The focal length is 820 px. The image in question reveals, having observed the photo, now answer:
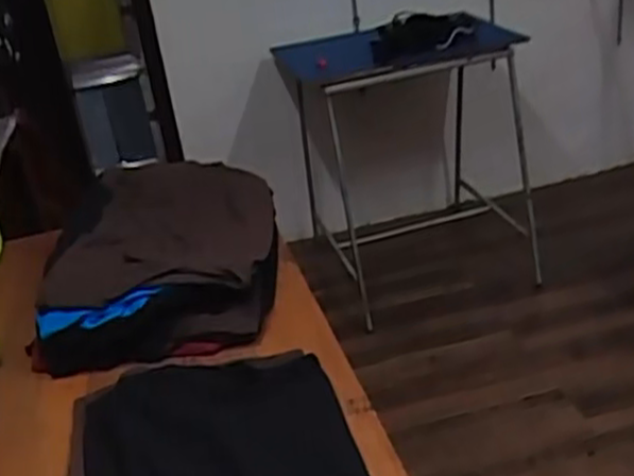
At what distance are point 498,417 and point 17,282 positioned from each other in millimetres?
1409

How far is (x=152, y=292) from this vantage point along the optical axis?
1229 mm

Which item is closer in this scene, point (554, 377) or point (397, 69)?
point (554, 377)

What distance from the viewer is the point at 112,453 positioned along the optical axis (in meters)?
1.054

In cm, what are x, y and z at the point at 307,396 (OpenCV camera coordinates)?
(-1.3, 21.8, 112.1)

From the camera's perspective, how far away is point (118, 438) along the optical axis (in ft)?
3.536

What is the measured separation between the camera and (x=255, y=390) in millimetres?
1159

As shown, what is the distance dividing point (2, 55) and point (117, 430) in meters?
1.513

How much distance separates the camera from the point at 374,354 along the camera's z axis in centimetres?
260.0

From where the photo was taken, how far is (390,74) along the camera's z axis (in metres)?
2.718

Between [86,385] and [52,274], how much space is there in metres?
0.185

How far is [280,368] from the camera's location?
120.7 centimetres

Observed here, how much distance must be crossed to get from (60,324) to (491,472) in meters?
1.296

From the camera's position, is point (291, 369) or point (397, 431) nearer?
point (291, 369)

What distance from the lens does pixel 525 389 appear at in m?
2.413

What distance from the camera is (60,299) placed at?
1231mm

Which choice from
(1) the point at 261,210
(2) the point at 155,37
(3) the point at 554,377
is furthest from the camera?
(2) the point at 155,37

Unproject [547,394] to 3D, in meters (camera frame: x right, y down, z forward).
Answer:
(0.669, 0.455, 2.395)

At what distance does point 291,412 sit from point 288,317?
0.653 ft

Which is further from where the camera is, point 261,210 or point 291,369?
point 261,210

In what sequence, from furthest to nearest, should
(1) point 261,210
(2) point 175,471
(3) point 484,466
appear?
(3) point 484,466 → (1) point 261,210 → (2) point 175,471

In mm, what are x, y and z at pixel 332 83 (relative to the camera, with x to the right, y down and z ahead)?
(51, -496, 2622)

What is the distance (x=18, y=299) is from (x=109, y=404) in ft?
1.177
